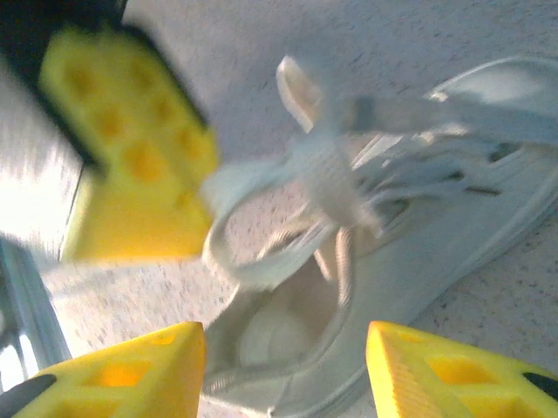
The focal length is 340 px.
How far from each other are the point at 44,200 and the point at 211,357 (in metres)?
0.10

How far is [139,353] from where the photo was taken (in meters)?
0.07

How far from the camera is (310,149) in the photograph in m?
0.10

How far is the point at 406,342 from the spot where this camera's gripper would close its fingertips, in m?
0.03

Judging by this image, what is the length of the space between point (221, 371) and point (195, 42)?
0.38 metres

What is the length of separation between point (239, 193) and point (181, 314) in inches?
7.91

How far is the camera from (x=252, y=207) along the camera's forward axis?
0.899 feet

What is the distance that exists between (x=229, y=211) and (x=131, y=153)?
0.03 meters

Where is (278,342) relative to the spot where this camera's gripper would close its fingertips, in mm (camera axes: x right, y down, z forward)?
(-2, 27, 69)

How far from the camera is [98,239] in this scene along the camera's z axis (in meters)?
0.09

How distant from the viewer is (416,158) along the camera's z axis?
0.520ft

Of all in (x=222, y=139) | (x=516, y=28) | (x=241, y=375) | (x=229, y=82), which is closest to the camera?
(x=241, y=375)

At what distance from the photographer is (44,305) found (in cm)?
33.9

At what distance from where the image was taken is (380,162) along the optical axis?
16.1 centimetres

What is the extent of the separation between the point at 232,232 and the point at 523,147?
0.645 feet

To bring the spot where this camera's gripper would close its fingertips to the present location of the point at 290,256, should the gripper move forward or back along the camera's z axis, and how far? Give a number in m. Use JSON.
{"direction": "forward", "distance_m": 0.023}

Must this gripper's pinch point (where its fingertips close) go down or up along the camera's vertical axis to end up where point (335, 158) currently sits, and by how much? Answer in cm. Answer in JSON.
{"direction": "up", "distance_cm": 5.0}

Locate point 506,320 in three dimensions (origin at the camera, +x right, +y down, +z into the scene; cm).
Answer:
(11.9, 5.7, 17.8)

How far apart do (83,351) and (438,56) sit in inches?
14.84

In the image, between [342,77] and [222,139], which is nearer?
[342,77]

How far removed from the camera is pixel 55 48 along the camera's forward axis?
8.0cm

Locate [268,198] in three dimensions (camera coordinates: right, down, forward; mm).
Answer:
(-10, -11, 271)

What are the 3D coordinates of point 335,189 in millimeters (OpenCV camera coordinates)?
(16, -7, 101)

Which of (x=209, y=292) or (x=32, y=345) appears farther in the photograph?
(x=32, y=345)

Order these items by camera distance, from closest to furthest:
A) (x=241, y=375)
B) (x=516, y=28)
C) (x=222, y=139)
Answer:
(x=241, y=375), (x=516, y=28), (x=222, y=139)

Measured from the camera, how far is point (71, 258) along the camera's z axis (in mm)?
88

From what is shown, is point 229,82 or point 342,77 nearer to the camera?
point 342,77
